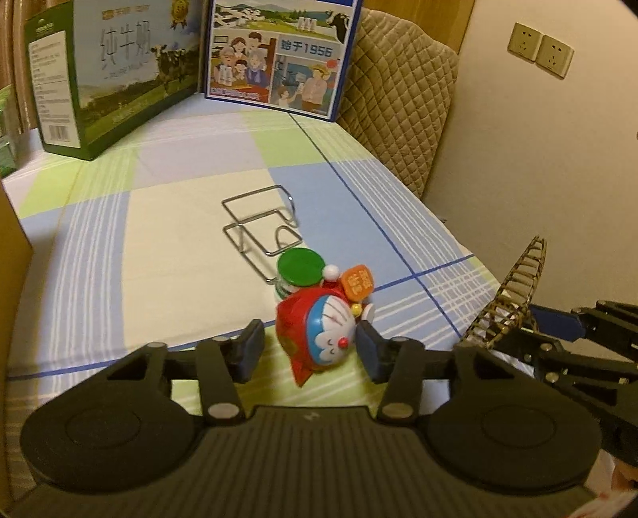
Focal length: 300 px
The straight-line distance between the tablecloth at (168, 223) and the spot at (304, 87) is 30 cm.
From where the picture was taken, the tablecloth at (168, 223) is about 23 cm away.
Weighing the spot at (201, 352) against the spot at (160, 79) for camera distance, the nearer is the spot at (201, 352).
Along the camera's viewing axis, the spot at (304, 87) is 40 cm out.
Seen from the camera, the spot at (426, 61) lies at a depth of 52 cm.
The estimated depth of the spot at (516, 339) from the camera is 14 cm.
